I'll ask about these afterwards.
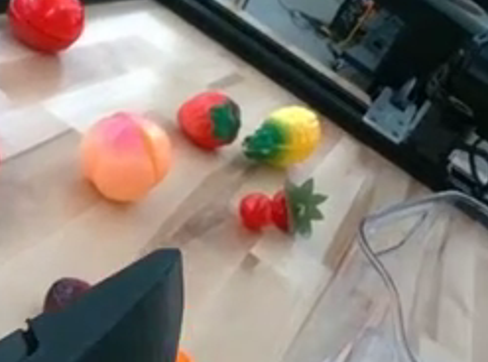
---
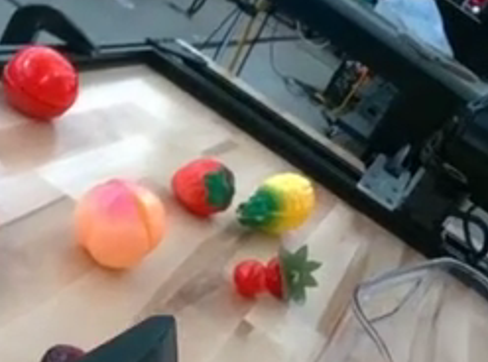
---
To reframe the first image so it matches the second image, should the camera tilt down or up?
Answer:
up
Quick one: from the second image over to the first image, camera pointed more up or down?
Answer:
down
